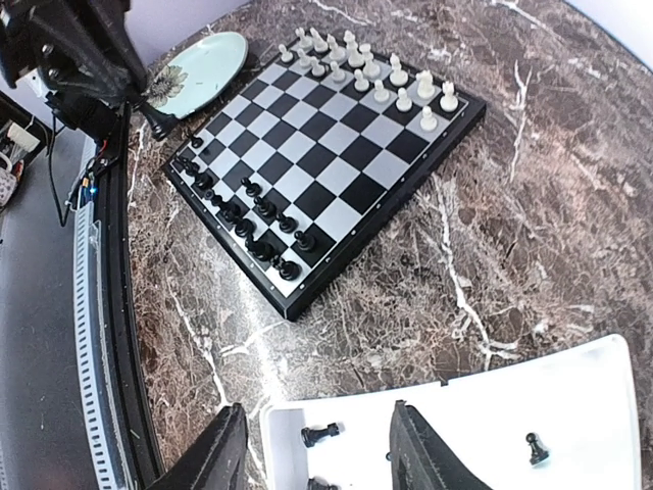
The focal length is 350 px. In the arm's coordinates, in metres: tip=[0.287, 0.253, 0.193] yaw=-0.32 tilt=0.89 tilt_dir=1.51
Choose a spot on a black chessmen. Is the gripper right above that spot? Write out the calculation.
Black chessmen: at (311, 436)
Going straight down, the gripper lands at: (386, 399)
Error right in the picture ~ -0.059 m
Error up in the picture ~ -0.030 m
Picture right, in the arm's axes = (cos(yaw), sin(yaw)) = (cos(-0.32), sin(-0.32)) = (0.949, -0.315)
Picture up, in the arm's axes = (-sin(yaw), cos(yaw)) = (0.315, 0.949)
Move = error right * picture right + error up * picture up = -0.059 * (0.949, -0.315) + (-0.030) * (0.315, 0.949) = (-0.065, -0.010) m
New position = tip + move = (0.287, 0.253) + (-0.065, -0.010) = (0.222, 0.243) m
Distance to move = sqrt((-0.065)**2 + (-0.010)**2) = 0.066 m
Lined up (within 0.02 m)? 0.066 >= 0.02, so no
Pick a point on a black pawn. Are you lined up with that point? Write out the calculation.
Black pawn: at (304, 240)
Going straight down, the gripper lands at: (386, 399)
Error right in the picture ~ -0.062 m
Error up in the picture ~ 0.132 m
Picture right, in the arm's axes = (cos(yaw), sin(yaw)) = (cos(-0.32), sin(-0.32)) = (0.949, -0.315)
Picture up, in the arm's axes = (-sin(yaw), cos(yaw)) = (0.315, 0.949)
Move = error right * picture right + error up * picture up = -0.062 * (0.949, -0.315) + 0.132 * (0.315, 0.949) = (-0.017, 0.145) m
New position = tip + move = (0.287, 0.253) + (-0.017, 0.145) = (0.270, 0.398) m
Distance to move = sqrt((-0.017)**2 + 0.145**2) = 0.146 m
Lined up (within 0.02 m)? 0.146 >= 0.02, so no
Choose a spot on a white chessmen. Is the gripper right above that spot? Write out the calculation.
White chessmen: at (450, 101)
Going straight down, the gripper lands at: (386, 399)
Error right in the picture ~ 0.087 m
Error up in the picture ~ 0.259 m
Picture right, in the arm's axes = (cos(yaw), sin(yaw)) = (cos(-0.32), sin(-0.32)) = (0.949, -0.315)
Picture up, in the arm's axes = (-sin(yaw), cos(yaw)) = (0.315, 0.949)
Move = error right * picture right + error up * picture up = 0.087 * (0.949, -0.315) + 0.259 * (0.315, 0.949) = (0.164, 0.218) m
New position = tip + move = (0.287, 0.253) + (0.164, 0.218) = (0.451, 0.471) m
Distance to move = sqrt(0.164**2 + 0.218**2) = 0.273 m
Lined up (within 0.02 m)? 0.273 >= 0.02, so no
